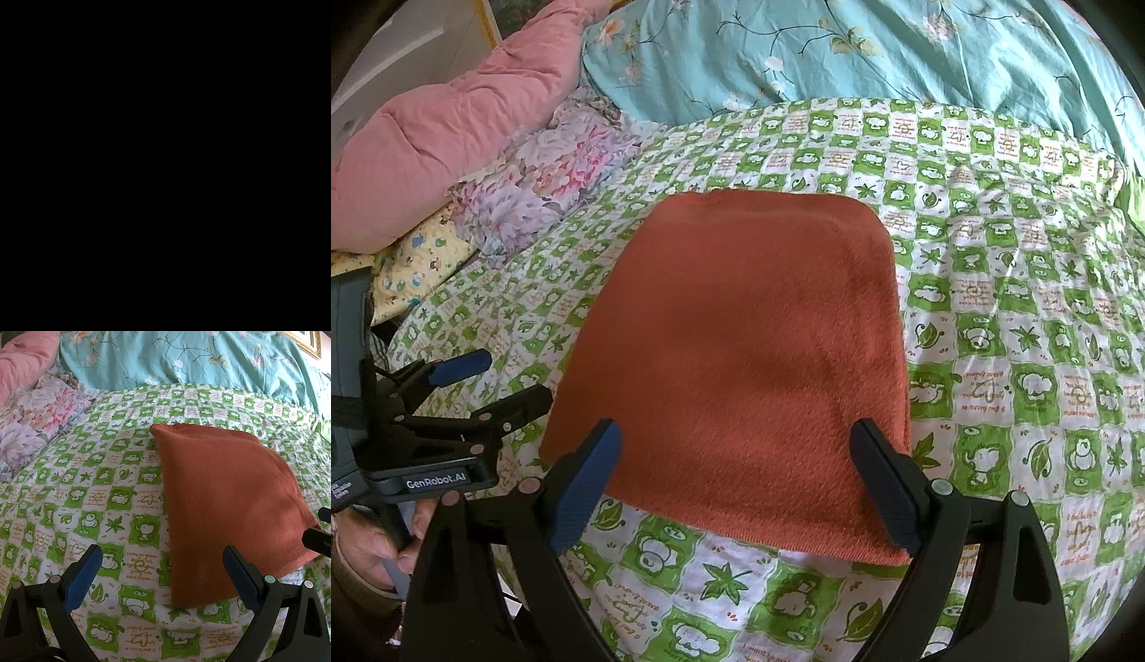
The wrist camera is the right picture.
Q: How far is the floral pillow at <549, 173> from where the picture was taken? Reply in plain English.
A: The floral pillow at <549, 173> lies at roughly 46.5 centimeters from the camera.
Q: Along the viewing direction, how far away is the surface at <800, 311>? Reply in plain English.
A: The surface at <800, 311> appears at a camera distance of 18.4 centimeters.
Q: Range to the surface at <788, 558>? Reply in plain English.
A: The depth of the surface at <788, 558> is 13.6 centimeters.
